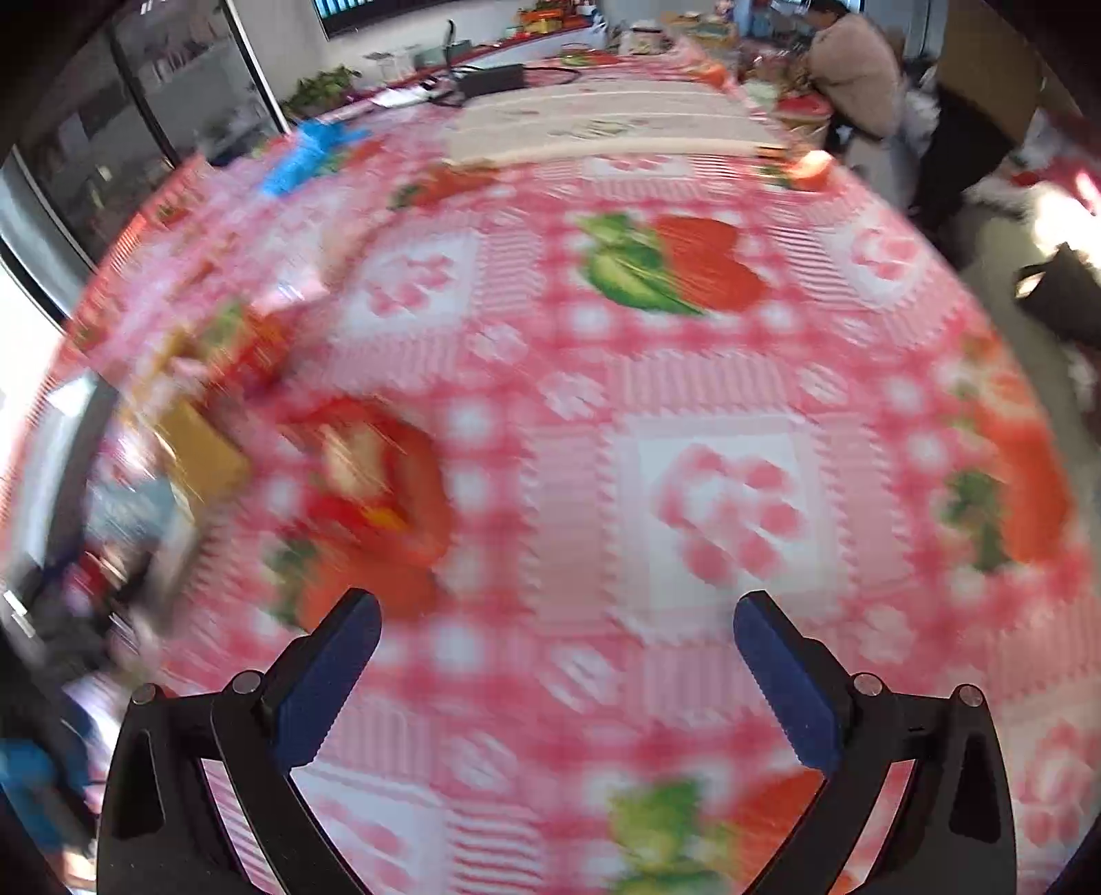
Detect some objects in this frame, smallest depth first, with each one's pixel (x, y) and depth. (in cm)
- red snack packet: [382, 491], 13.2 cm
- red snack packet: [250, 352], 14.7 cm
- blue plastic bag: [316, 141], 29.6 cm

